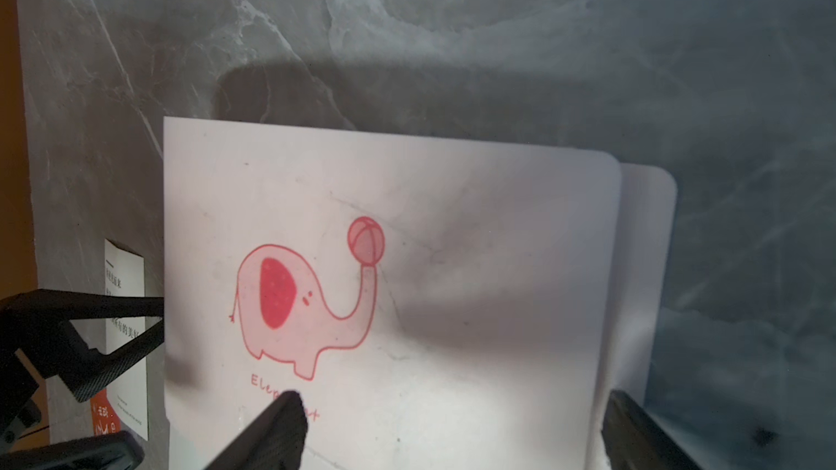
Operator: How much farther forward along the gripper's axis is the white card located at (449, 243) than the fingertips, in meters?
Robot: 0.026 m
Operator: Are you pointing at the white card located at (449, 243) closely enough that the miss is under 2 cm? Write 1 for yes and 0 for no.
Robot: 0
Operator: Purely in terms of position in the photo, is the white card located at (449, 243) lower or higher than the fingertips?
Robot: higher
